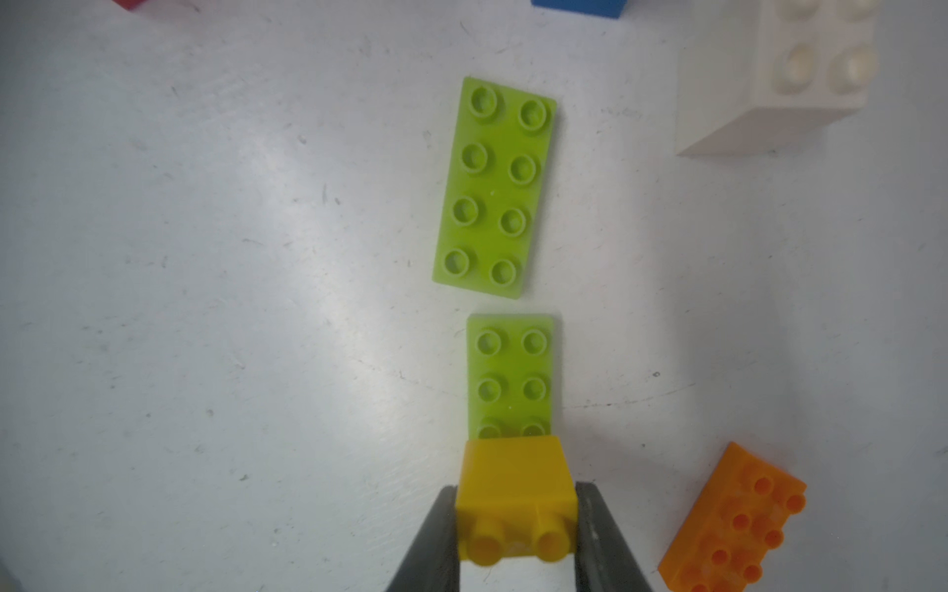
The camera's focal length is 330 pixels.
- Can I get the width of the yellow brick at (518, 506)? (Unit: centimetres)
- roughly 3.0 cm
- Could you figure out which of the orange brick at (748, 498) and the yellow brick at (518, 506) is farther away?
- The orange brick is more distant.
